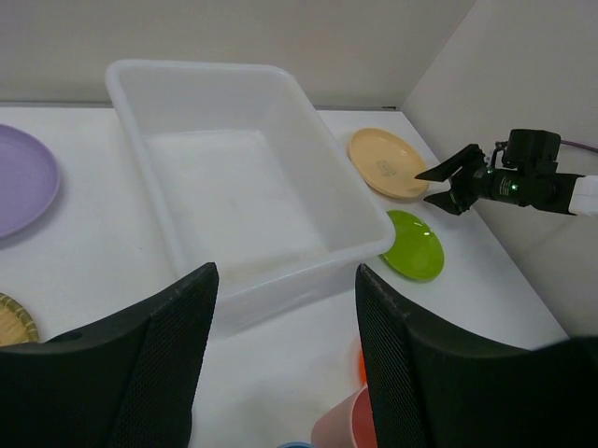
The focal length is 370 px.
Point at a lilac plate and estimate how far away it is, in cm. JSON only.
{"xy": [30, 173], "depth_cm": 49.9}
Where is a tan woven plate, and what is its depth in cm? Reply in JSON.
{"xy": [17, 326], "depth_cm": 38.4}
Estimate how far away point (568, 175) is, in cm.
51.3
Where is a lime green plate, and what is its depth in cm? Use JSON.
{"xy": [416, 256], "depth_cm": 68.9}
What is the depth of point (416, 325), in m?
0.084
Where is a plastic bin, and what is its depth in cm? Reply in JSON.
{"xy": [256, 193], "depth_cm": 63.3}
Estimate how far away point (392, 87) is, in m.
0.949
